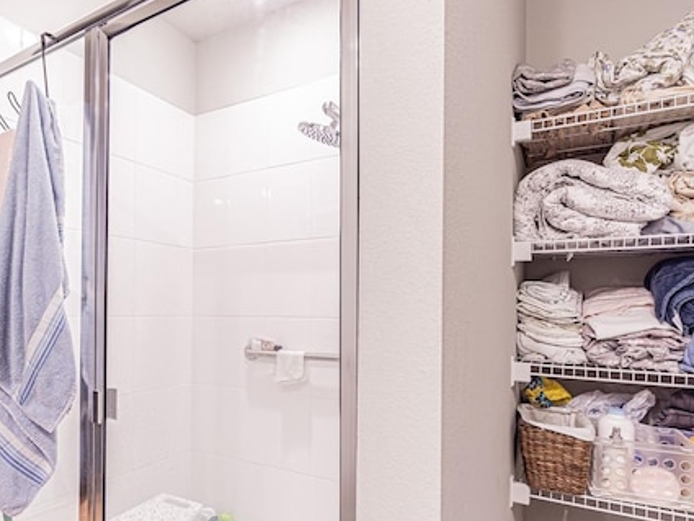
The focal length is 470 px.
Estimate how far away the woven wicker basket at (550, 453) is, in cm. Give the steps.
Endpoints: (518, 447), (593, 447)
Physical size ≈ 17.3 cm
Apparent size = 593 − 518 = 75 px
Distance from the camera = focal length × physical size / apparent size = 470 × 17.3 / 75 = 108.4 cm
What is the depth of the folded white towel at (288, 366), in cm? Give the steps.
Endpoints: (290, 350), (290, 382)
Physical size ≈ 7.5 cm
Apparent size = 382 − 350 = 32 px
Distance from the camera = focal length × physical size / apparent size = 470 × 7.5 / 32 = 110.2 cm
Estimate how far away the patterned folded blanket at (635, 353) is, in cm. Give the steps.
Endpoints: (586, 344), (683, 351)
Physical size ≈ 22.5 cm
Apparent size = √((683 − 586)² + (351 − 344)²) = 97 px
Distance from the camera = focal length × physical size / apparent size = 470 × 22.5 / 97 = 109.0 cm
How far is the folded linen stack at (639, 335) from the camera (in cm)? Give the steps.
Endpoints: (583, 338), (685, 338)
Physical size ≈ 23.9 cm
Apparent size = 685 − 583 = 102 px
Distance from the camera = focal length × physical size / apparent size = 470 × 23.9 / 102 = 110.1 cm
